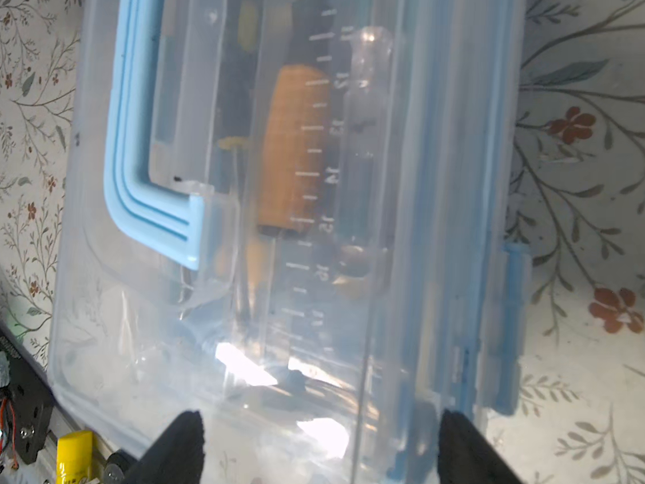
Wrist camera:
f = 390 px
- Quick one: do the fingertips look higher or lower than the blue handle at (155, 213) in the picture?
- lower
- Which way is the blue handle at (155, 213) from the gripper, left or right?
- left
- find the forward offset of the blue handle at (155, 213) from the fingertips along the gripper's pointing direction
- 43 mm
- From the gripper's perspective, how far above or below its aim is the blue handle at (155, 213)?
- 35 mm up
